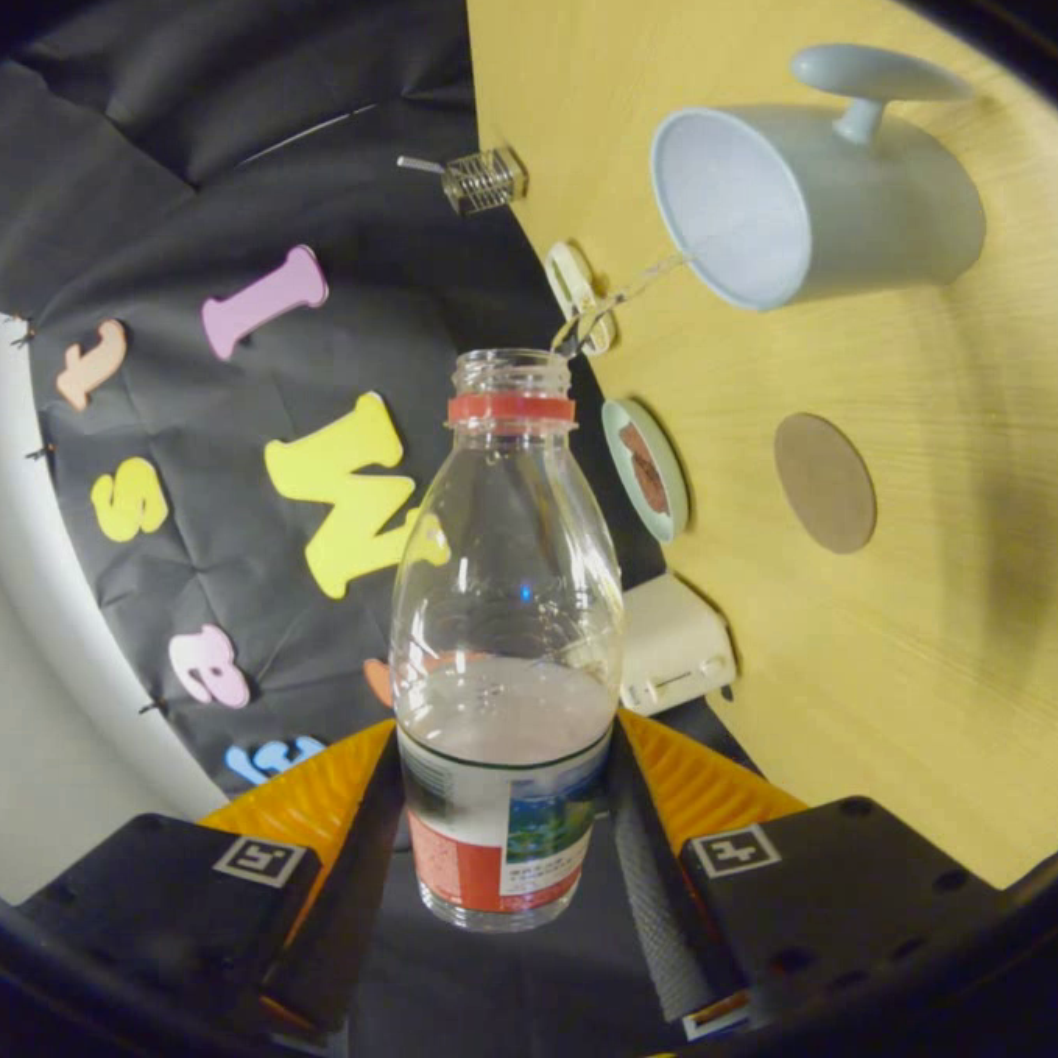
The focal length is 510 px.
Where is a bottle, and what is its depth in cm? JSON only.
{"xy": [507, 592], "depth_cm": 9.9}
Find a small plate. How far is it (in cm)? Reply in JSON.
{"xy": [666, 471], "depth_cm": 52.9}
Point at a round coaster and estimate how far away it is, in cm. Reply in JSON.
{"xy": [826, 479], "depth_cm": 27.0}
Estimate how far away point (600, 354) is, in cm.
64.5
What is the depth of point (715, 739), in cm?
90.9
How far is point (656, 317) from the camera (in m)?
0.42
